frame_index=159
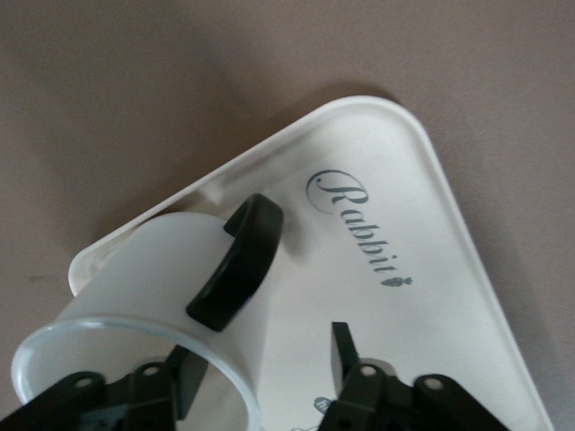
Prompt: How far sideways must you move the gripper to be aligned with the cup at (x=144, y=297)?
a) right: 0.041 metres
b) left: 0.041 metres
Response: b

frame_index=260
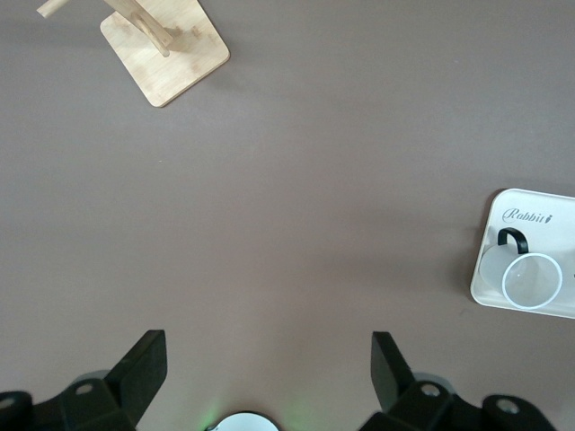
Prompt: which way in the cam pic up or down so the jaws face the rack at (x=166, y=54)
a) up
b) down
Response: a

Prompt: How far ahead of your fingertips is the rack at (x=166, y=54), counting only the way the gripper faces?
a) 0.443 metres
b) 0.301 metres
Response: b

